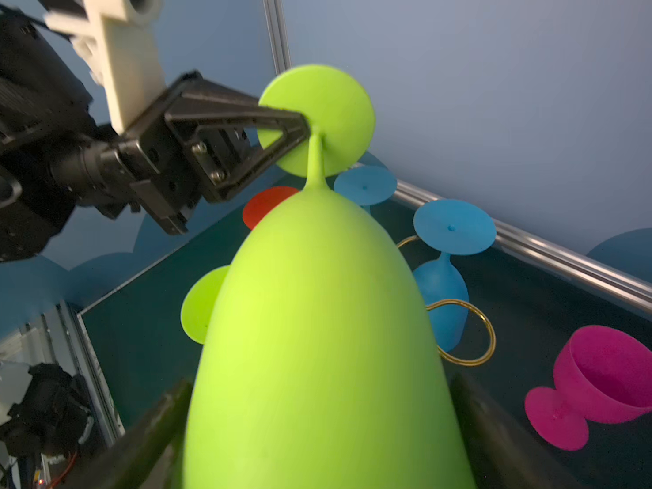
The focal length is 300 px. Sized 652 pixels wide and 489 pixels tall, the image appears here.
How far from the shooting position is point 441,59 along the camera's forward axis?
1.722 ft

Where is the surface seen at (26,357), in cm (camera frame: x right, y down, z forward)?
(-60.6, 21.2, 60.2)

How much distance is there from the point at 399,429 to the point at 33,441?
0.590 meters

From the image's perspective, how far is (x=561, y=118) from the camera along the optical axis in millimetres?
463

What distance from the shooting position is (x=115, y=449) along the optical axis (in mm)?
68

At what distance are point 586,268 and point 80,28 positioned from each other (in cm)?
70.2

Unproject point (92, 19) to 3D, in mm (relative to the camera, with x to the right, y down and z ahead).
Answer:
(-115, -103, 135)

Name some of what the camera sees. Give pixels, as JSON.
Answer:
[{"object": "lime green wine glass", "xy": [316, 344]}, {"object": "pink glass", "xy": [596, 390]}]

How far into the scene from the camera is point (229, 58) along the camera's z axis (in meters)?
0.701

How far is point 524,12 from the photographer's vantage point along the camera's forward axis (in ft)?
1.366

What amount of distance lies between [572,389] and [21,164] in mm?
554

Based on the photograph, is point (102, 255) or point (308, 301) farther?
point (102, 255)

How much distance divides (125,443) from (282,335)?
0.041m

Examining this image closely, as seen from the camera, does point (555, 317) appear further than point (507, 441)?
Yes

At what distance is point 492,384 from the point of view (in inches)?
19.57

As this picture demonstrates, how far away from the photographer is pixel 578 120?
0.451 m

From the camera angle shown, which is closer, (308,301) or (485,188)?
(308,301)

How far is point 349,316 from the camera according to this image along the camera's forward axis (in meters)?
0.076
